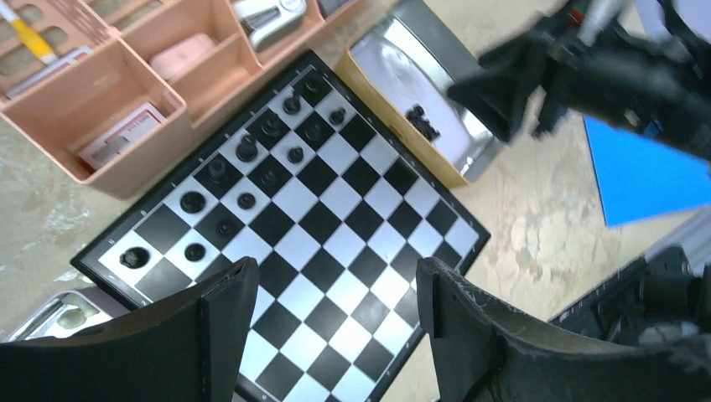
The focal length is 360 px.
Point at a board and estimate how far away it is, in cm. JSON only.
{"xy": [336, 209], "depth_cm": 35.0}
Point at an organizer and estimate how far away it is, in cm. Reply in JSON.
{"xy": [85, 96], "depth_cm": 25.9}
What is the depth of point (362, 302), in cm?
34.8
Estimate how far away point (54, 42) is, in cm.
29.7
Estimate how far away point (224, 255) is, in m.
0.31
